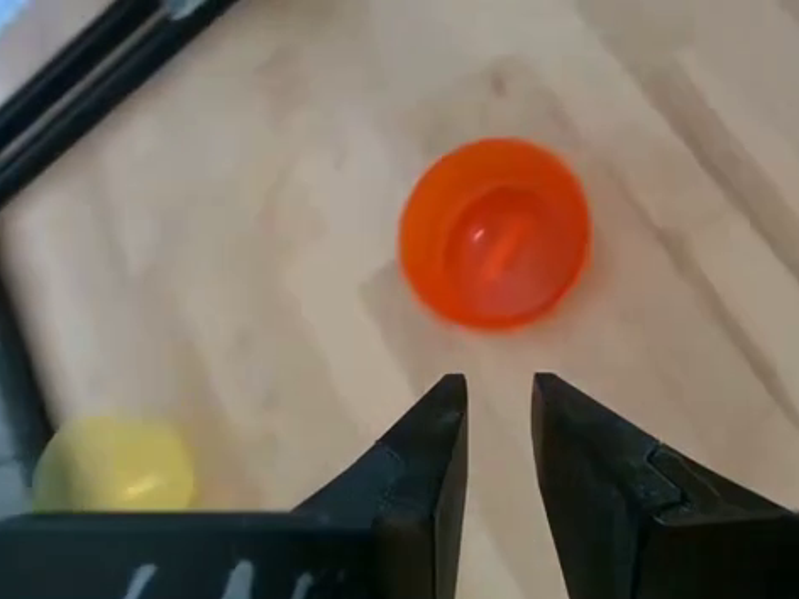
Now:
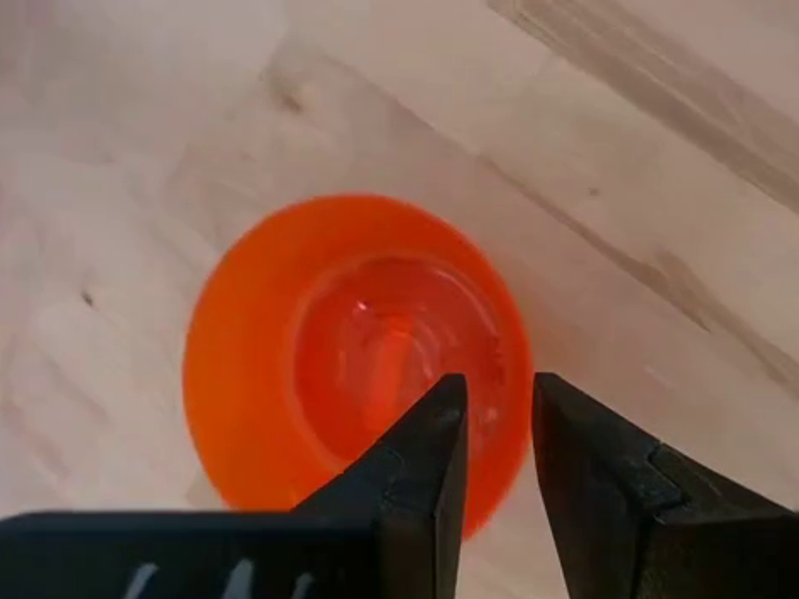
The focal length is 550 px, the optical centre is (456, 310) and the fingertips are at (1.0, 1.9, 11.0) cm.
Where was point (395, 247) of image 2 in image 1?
[529, 179]
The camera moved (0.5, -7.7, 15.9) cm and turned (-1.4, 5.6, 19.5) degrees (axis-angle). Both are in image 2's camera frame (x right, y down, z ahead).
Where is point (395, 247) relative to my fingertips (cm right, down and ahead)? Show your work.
Match in image 1: (529, 179)
Lens distortion: small
With the camera's turn undone = (529, 179) rotated by (1.4, -5.6, -19.5) degrees = (426, 158)
Shift in y = 158 − 247 = -89 px
Pixels from centre = 158 − 310 = -152 px
Depth = (focal length × move down − pixels from centre × move ahead) ÷ shift = (550 × (-7.7) − (-152) × 15.9) ÷ (-89) = (-4235 − (-2416.8)) ÷ (-89) = -1818.2 ÷ (-89) = 20.4 cm
Right of the camera = (x − centre x) × depth ÷ focal length = (395 − 456) × 20.4 ÷ 550 = -2.3 cm
Down from the camera = (y − centre y) × depth ÷ focal length = (247 − 310) × 20.4 ÷ 550 = -2.3 cm
Offset = (right, down, depth) − fingertips = (-2.3, -2.3, 20.4) − (1.0, 1.9, 11.0) = (-3.3, -4.2, 9.4) cm
Between the fingers? no
